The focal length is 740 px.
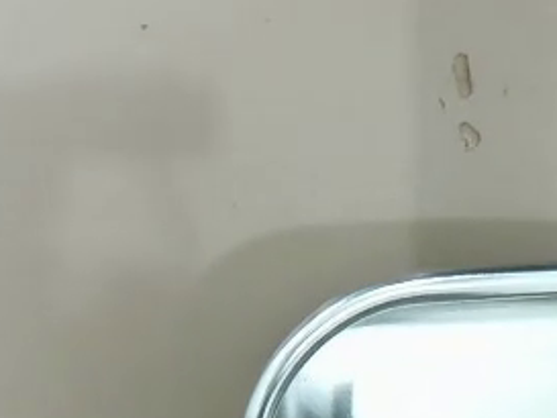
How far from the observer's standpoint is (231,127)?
0.529 feet

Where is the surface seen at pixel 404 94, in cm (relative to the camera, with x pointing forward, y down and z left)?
(16.4, -2.6, -2.8)

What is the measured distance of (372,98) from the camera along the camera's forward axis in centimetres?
16.4

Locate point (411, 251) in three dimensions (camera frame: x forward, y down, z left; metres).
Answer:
(0.165, 0.009, -0.030)

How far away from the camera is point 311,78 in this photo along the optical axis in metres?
0.162

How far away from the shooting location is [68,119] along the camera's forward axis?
158 mm

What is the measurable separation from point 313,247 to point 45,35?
0.076 m

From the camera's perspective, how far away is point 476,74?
16.6 cm

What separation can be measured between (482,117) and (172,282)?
80 mm

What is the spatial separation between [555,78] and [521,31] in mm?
14

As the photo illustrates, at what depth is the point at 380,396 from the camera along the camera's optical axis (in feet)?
0.537

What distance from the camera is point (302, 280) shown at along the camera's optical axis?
0.163 meters

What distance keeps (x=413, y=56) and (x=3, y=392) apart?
0.394ft

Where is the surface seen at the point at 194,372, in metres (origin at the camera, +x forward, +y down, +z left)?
(0.161, 0.036, 0.019)

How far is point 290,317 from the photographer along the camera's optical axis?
163 millimetres

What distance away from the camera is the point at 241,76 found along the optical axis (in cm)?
16.1

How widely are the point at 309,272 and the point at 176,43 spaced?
5.8 centimetres

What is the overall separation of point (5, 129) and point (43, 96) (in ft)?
0.037
